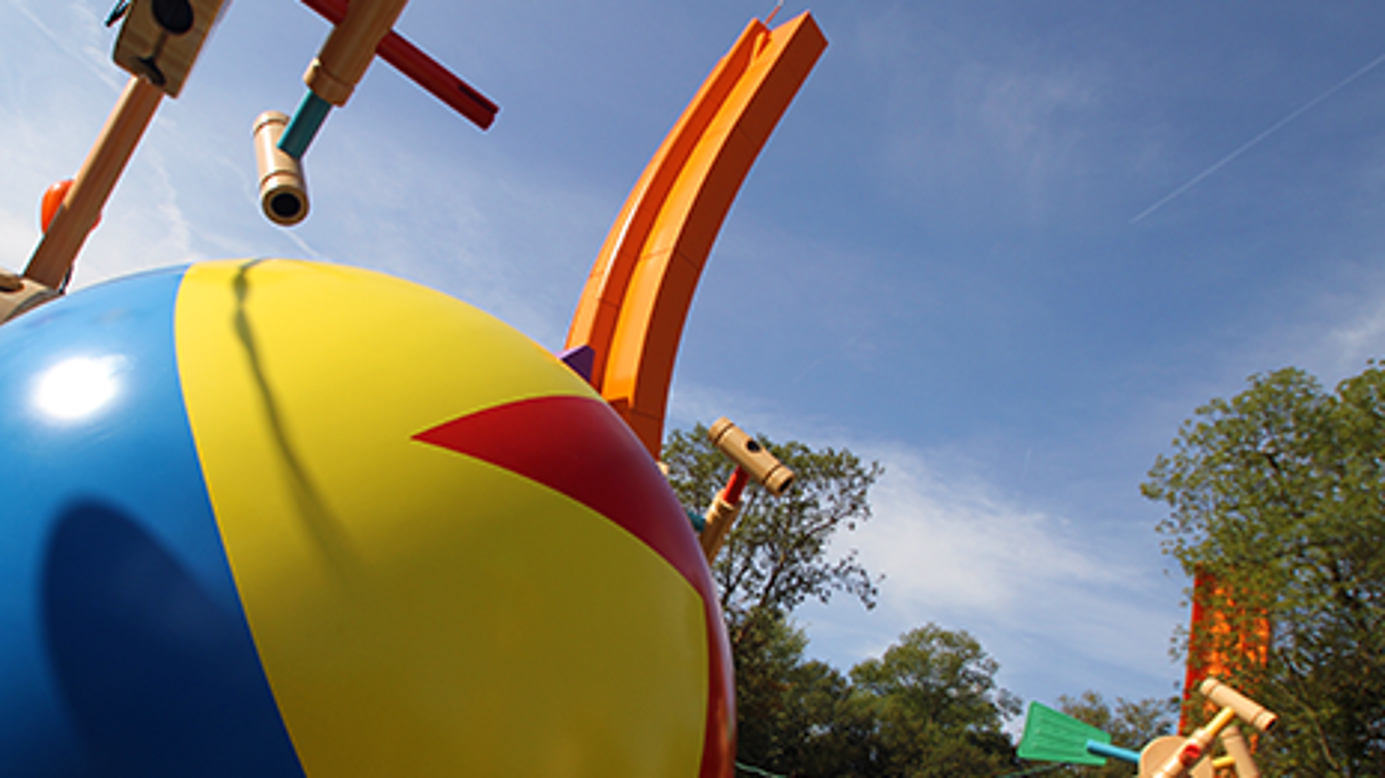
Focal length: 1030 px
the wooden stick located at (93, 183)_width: 0.16 m
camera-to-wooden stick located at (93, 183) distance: 4.00 m
